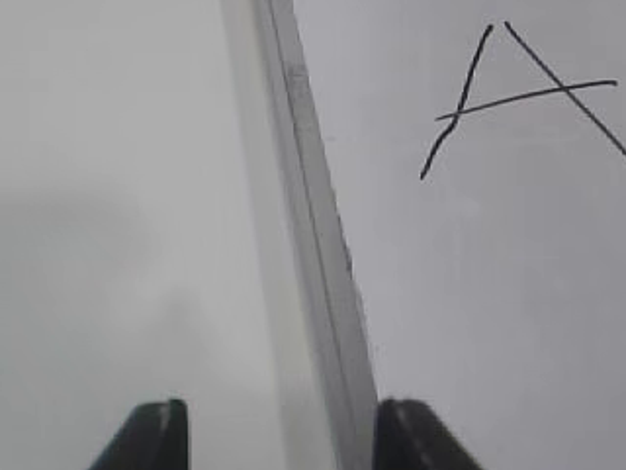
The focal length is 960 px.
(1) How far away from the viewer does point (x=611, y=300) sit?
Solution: That's 0.30 m.
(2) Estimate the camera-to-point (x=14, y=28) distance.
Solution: Maybe 0.37 m.
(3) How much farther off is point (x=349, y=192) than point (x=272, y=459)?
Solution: The gap is 0.04 m.
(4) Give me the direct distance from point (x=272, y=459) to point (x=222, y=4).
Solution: Straight line: 0.19 m.
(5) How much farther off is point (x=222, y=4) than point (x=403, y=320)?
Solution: My estimate is 0.09 m.
